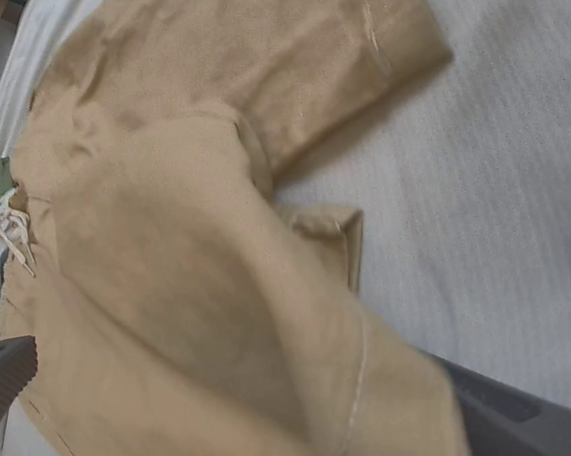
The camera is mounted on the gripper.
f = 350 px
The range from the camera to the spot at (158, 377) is 15.8 cm.
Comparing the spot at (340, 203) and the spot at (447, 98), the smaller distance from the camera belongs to the spot at (447, 98).
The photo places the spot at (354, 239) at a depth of 11.7 cm.
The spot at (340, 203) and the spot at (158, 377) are 11.9 cm apart.
